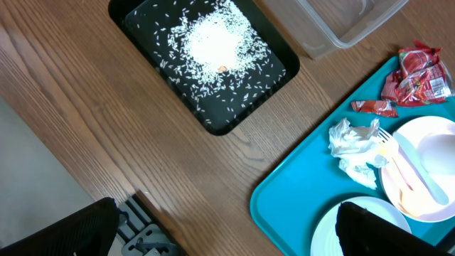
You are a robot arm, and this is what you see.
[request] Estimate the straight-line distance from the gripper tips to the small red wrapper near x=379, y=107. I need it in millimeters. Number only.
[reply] 401
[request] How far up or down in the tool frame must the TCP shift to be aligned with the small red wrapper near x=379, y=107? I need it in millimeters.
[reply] down 68
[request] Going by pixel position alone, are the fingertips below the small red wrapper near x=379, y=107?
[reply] yes
